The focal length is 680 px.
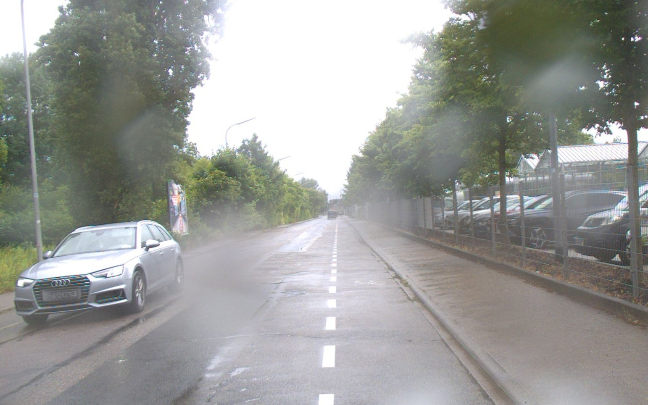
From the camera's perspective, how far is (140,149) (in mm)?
34084

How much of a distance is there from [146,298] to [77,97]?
24.0m

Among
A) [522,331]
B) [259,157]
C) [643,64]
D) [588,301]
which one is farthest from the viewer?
[259,157]

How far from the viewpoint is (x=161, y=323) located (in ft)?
32.0

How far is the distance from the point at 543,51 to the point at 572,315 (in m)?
3.54

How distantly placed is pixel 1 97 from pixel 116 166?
2660 centimetres

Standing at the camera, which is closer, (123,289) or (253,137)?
(123,289)

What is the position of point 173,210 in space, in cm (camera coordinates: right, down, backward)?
(-773, 42, -3534)

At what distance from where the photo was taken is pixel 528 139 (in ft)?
54.0

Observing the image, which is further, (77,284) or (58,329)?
(77,284)

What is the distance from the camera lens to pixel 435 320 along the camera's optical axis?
8906mm

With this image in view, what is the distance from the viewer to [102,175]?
116 ft

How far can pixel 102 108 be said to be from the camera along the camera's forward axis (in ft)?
111

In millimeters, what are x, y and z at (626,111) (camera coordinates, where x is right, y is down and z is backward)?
(4316, -1238, -9505)

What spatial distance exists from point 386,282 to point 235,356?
22.2 feet

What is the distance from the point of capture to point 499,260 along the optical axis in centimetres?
1439

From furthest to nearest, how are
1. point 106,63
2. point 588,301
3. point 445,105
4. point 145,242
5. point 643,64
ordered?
point 106,63, point 445,105, point 145,242, point 643,64, point 588,301

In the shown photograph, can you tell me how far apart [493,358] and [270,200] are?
63649mm

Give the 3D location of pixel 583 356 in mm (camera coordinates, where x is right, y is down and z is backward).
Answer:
(2425, 1369, -6211)

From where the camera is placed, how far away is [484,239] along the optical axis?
16660 millimetres

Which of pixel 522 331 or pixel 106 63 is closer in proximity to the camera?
pixel 522 331

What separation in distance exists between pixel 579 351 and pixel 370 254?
16.0m

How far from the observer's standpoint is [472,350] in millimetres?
7038
